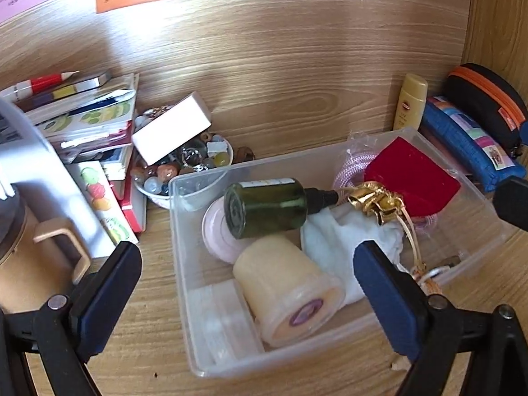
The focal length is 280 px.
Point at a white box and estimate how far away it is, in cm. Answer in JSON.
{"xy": [172, 129], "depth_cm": 24.4}
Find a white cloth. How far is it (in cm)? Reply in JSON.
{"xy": [346, 237], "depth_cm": 19.2}
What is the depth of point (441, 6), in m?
0.283
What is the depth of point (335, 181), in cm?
25.0
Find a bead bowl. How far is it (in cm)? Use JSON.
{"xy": [185, 169], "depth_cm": 25.7}
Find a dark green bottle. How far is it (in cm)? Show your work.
Position in the image: (270, 208)
Endpoints: (279, 179), (283, 231)
Apparent size = √((283 − 279)² + (231 − 179)²) = 52 px
Actual size ≈ 3.9 cm
Distance = focal length × actual size ÷ apparent size = 280 × 3.9 ÷ 52 = 21.0 cm
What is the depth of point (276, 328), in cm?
14.7
